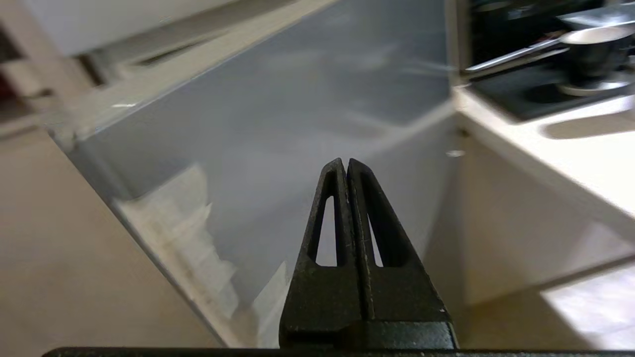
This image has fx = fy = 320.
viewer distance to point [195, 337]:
97.1 cm.
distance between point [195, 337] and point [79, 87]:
76.7 cm.
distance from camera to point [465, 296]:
115.4 cm.
